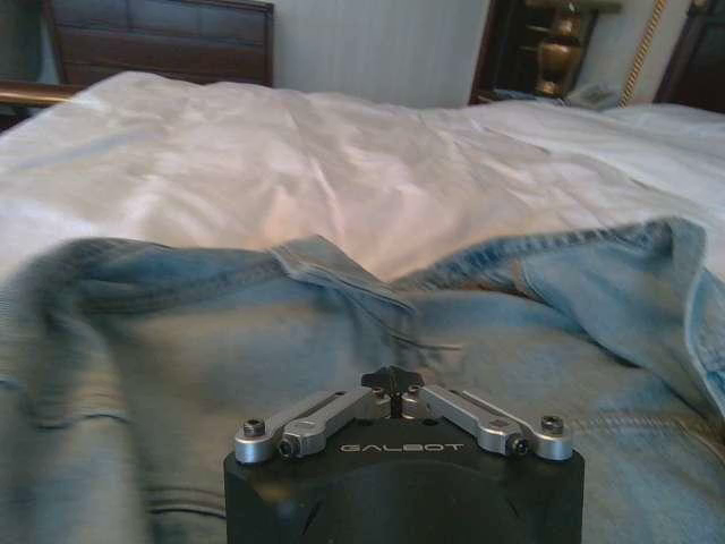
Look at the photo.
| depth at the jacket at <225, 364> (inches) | 9.2 |
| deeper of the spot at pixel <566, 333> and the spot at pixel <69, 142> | spot at pixel <69, 142> |
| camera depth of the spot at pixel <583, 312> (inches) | 13.5 |
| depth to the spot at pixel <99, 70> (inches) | 96.5 |
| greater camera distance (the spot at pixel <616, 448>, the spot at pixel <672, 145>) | spot at pixel <672, 145> |
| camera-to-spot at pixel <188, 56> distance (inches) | 99.8 |
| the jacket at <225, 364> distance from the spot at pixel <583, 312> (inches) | 10.5 |
